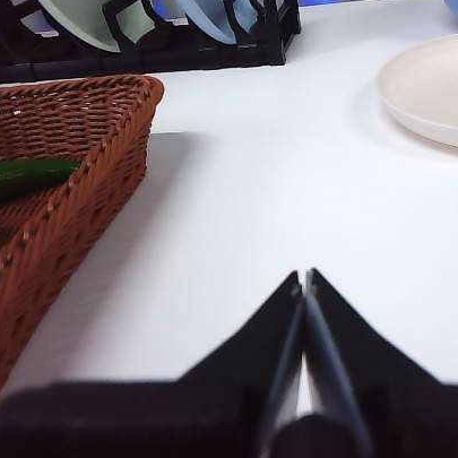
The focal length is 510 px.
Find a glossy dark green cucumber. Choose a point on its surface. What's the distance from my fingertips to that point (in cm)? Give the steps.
Where the fingertips would meet: at (309, 307), depth ≈ 12.3 cm
Glossy dark green cucumber: at (8, 179), depth ≈ 35.9 cm
Forward = object depth − fingertip depth = 35.9 − 12.3 = 23.6 cm
Right of the fingertips ≈ -20.9 cm
Down from the fingertips ≈ -3.4 cm
Distance = √(forward² + right² + down²) = √(23.6² + (-20.9)² + (-3.4)²) = 31.7 cm
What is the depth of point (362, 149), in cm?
40.2
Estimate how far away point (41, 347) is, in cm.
27.1
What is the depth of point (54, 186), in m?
0.378
